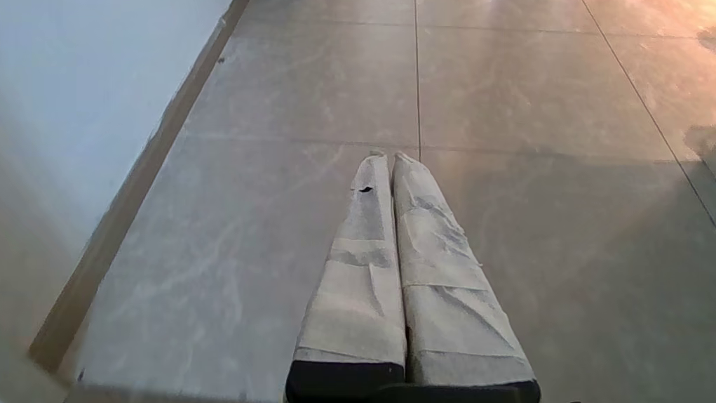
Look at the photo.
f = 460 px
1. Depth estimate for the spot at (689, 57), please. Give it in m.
about 1.419 metres
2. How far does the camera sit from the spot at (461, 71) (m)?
about 1.344 metres
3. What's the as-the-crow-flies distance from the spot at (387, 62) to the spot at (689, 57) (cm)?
about 93.8 centimetres
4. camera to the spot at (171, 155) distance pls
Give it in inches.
about 42.1 inches
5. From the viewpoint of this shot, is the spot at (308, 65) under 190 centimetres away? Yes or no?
yes
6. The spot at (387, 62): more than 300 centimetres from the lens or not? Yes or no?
no
